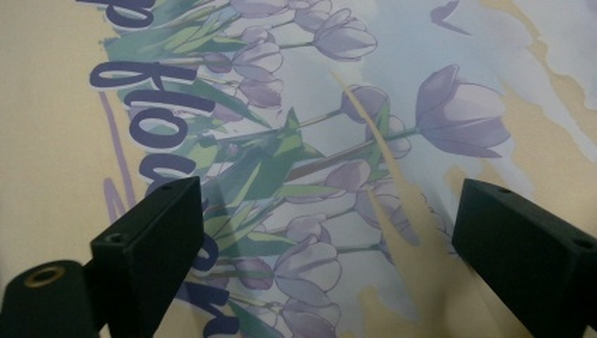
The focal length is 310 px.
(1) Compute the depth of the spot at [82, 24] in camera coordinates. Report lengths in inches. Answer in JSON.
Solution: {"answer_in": 5.0}
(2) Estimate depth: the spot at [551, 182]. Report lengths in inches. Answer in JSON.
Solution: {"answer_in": 4.1}
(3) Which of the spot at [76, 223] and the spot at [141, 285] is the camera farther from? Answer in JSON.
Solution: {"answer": "spot at [76, 223]"}
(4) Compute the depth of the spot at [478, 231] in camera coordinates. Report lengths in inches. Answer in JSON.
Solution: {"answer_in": 3.0}
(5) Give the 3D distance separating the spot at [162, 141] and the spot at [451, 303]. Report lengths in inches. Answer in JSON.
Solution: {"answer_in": 4.4}
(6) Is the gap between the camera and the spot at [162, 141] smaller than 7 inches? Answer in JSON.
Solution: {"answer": true}
